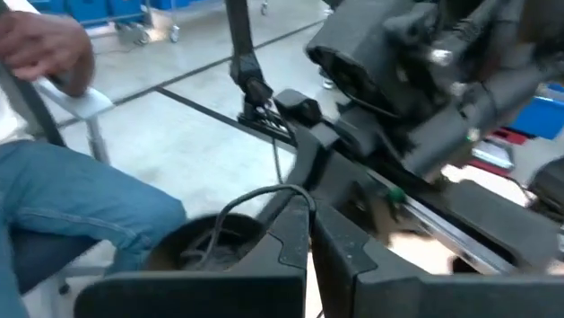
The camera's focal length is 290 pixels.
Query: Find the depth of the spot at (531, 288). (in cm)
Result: ~3.6 cm
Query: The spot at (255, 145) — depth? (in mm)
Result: ~1917 mm
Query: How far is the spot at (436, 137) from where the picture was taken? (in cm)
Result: ~14.5 cm
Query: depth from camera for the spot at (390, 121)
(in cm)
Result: ~14.2 cm
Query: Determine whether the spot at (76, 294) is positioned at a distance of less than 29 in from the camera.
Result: no
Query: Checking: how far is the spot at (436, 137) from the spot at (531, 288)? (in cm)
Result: ~12.2 cm
